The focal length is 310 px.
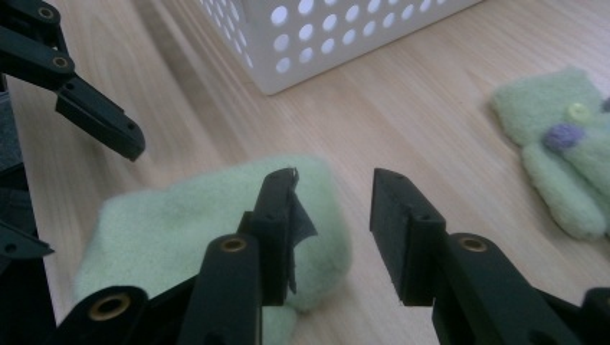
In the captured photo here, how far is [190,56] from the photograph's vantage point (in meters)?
0.21

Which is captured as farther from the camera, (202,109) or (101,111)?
(202,109)

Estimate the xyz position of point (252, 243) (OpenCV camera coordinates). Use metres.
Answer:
(-0.011, 0.015, 0.069)

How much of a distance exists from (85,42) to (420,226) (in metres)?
0.26

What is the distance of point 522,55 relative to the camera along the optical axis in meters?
0.20

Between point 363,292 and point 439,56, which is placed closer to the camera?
point 363,292

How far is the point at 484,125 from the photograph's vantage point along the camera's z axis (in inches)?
7.03

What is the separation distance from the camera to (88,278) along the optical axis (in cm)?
10.7

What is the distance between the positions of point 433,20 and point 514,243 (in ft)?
0.51

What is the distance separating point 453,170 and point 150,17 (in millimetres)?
236

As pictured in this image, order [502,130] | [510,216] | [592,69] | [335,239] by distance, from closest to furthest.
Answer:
1. [335,239]
2. [510,216]
3. [502,130]
4. [592,69]

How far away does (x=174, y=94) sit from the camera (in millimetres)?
197

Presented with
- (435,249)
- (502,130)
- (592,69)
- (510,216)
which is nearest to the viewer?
(435,249)

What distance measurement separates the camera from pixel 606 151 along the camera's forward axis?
0.14m

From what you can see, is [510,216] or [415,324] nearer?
[415,324]

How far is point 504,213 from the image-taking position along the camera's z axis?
0.15 m

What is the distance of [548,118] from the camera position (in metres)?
0.16

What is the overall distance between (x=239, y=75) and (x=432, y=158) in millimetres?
129

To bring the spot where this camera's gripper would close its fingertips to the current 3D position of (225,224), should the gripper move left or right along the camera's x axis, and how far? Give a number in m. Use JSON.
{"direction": "left", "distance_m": 0.039}

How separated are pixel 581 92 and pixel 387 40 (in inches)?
4.41

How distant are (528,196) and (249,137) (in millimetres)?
150

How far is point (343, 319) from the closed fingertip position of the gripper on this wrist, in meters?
0.06

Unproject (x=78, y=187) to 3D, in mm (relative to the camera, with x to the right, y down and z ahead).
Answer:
(-122, 8, 168)

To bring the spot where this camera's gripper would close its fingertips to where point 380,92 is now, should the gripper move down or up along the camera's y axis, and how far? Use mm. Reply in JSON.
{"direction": "up", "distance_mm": 58}

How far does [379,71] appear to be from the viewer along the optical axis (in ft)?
0.66

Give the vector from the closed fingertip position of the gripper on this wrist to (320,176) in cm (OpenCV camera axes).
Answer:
(-0.1, -0.7, 3.5)

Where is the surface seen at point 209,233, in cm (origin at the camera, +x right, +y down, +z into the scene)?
(-3.6, 2.3, 11.8)
